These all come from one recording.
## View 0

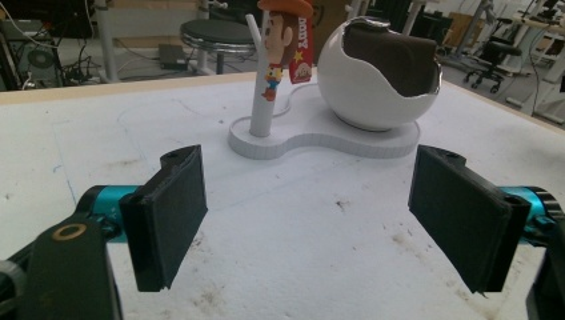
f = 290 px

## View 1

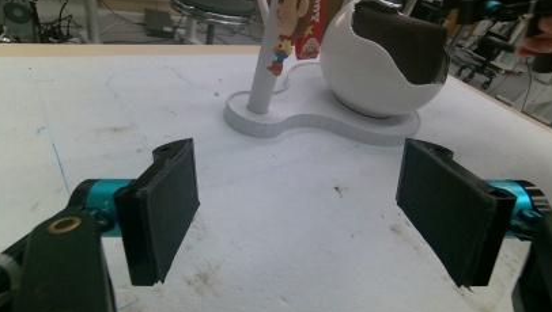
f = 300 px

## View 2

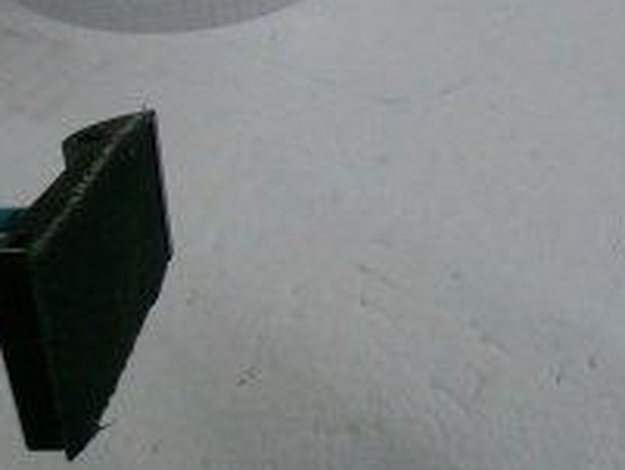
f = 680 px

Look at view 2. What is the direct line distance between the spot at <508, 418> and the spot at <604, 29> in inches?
6.7 inches
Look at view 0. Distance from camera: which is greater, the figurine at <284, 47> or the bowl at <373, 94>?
the bowl
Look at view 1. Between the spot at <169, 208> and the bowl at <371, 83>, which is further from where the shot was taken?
the bowl at <371, 83>
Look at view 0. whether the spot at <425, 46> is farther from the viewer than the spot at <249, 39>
no
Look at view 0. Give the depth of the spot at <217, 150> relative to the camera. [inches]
10.7 inches
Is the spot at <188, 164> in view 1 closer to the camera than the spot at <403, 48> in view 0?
yes
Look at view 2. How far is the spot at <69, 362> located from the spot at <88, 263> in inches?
0.5 inches
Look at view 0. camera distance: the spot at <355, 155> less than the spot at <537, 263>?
no
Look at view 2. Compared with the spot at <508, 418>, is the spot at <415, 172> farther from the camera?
yes
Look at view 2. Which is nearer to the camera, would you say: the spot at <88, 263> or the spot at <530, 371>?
the spot at <88, 263>
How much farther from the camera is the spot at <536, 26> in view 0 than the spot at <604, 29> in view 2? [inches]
100.5 inches
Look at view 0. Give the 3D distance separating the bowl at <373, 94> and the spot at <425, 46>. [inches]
3.6 inches
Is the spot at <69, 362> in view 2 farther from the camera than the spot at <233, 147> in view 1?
no
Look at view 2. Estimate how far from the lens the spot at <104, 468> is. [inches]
6.2 inches
